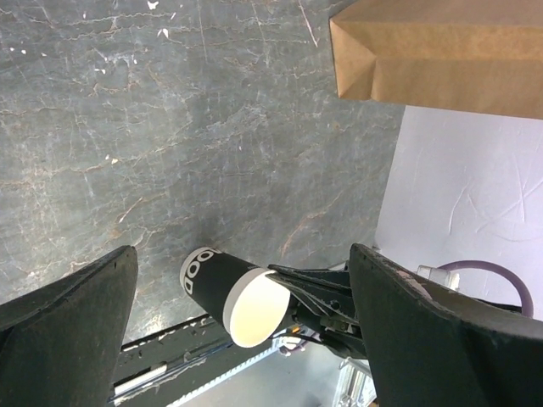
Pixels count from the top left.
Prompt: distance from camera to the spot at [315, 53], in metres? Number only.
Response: 0.509

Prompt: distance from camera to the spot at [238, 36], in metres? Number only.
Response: 0.402

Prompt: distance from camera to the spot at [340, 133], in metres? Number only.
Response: 0.617

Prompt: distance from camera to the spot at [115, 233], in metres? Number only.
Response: 0.354

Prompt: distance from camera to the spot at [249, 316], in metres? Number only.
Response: 0.374

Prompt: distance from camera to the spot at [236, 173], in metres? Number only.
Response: 0.459

